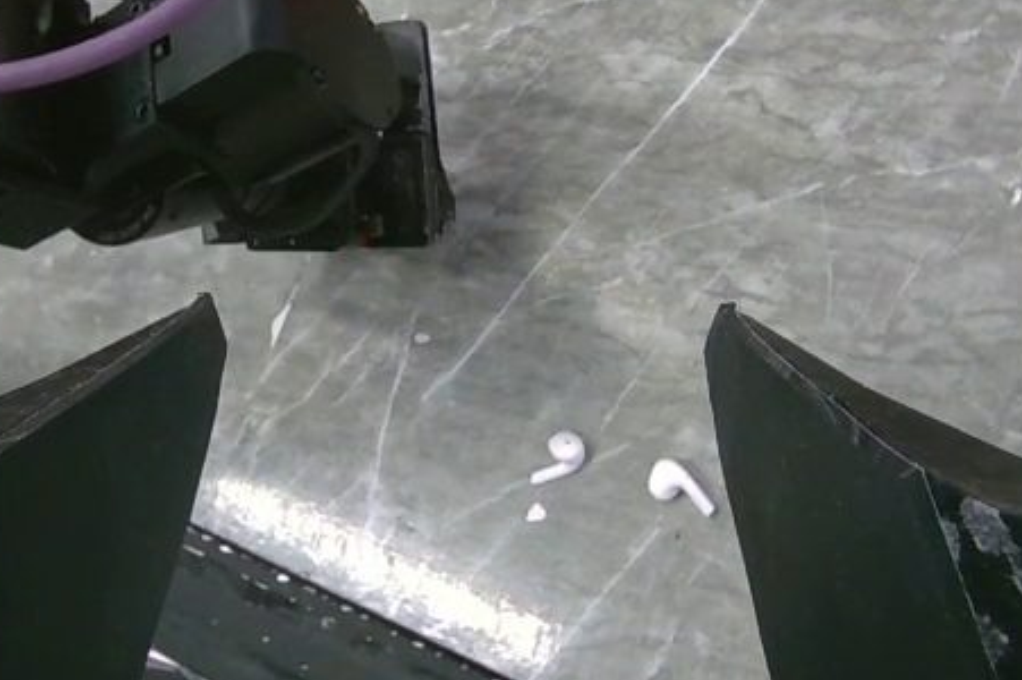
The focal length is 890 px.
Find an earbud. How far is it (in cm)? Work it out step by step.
Position in the image: (671, 481)
Opposite edges: (652, 474), (707, 494)
Size in the image = √((707 − 652)² + (494 − 474)²) = 59 px
True size ≈ 2.6 cm
Depth = focal length × true size / size in the image = 890 × 2.6 / 59 = 39.2 cm
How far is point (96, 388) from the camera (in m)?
0.105
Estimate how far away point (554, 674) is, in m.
0.399
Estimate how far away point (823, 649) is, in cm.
9.6
